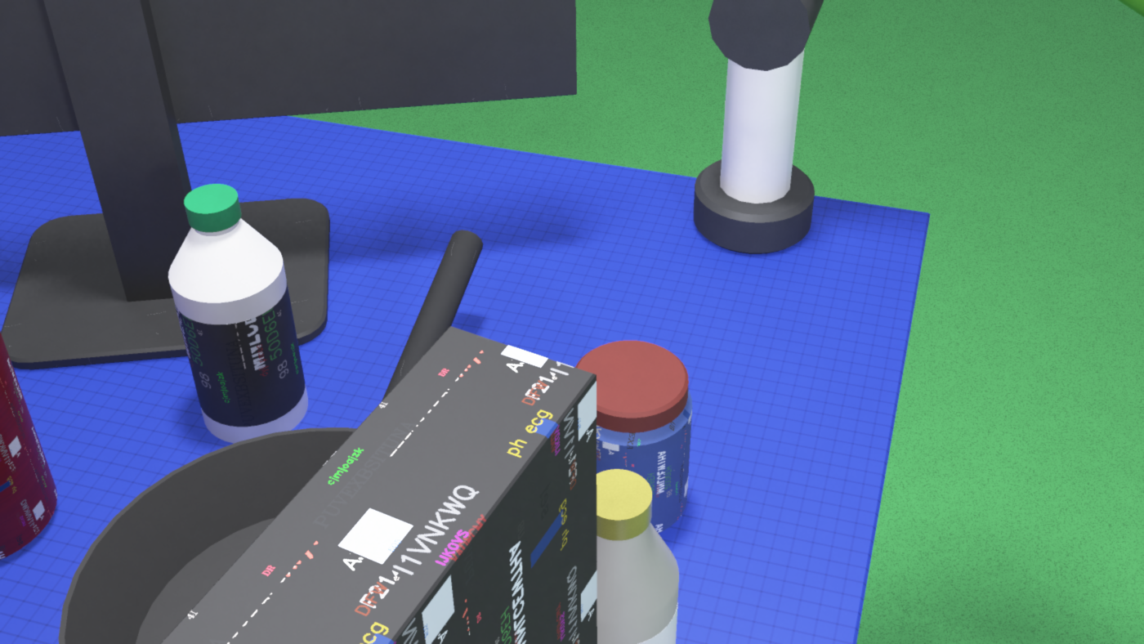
nearer item, the spot at column 283, row 592 vs the monitor @ column 220, row 75 ... the spot at column 283, row 592
more distant of the spot at column 426, row 253 / the bottle @ column 236, row 321 ... the spot at column 426, row 253
lens-to-spot at column 1009, row 368 distance ... 1880 millimeters
the spot at column 841, row 601 depth (from camera) ... 761 millimeters
distance between the bottle @ column 236, row 321 and the monitor @ column 220, row 75 ... 183 millimeters
3D distance between the spot at column 138, row 565 and the spot at column 1063, row 231 ... 1708 millimeters
the spot at column 426, row 253 ↔ the spot at column 414, row 498 distance ... 614 millimeters
